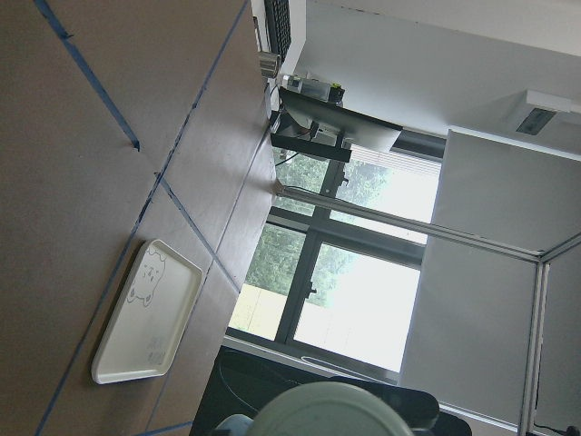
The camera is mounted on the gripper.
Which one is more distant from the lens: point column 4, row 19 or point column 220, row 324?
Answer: Point column 220, row 324
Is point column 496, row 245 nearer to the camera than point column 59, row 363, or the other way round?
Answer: Point column 59, row 363
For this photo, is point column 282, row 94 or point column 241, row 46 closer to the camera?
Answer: Point column 241, row 46
